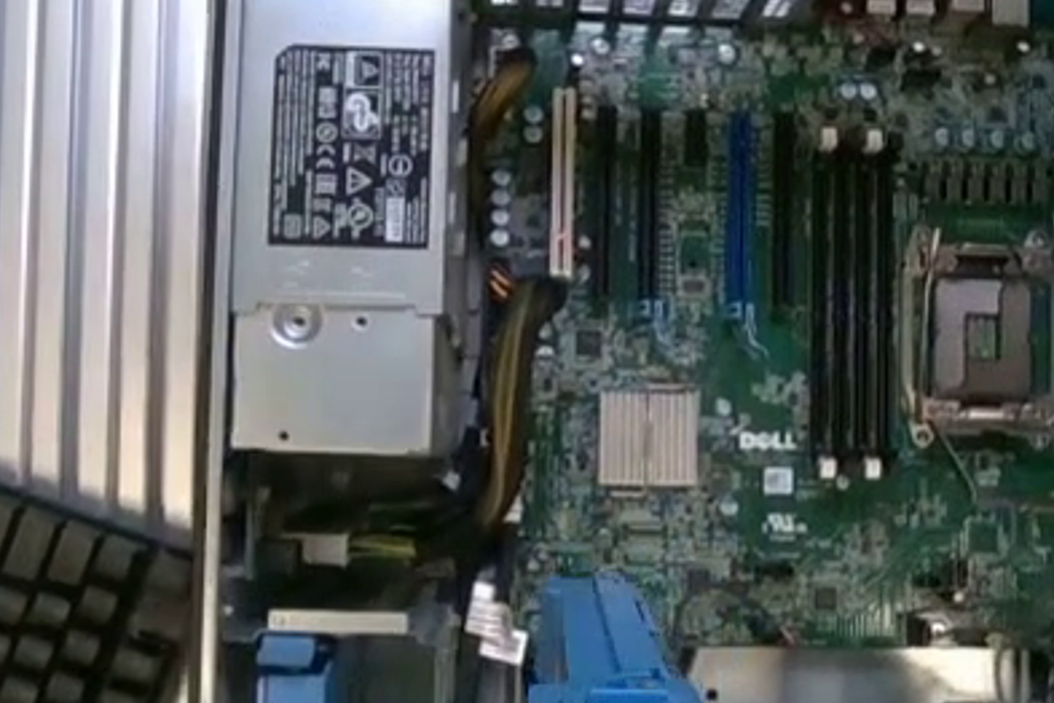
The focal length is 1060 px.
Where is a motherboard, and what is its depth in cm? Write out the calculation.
Position in the image: (851, 371)
Edges: (817, 33), (849, 644)
Span in the image = sqrt((849 - 817)^2 + (644 - 33)^2) = 612 px
Physical span ≈ 28.4 cm
Depth = focal length * physical span / span in the image = 1060 * 28.4 / 612 = 49.2 cm
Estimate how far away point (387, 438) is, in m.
0.330
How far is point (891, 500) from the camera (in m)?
0.484
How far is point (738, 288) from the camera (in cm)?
48.2
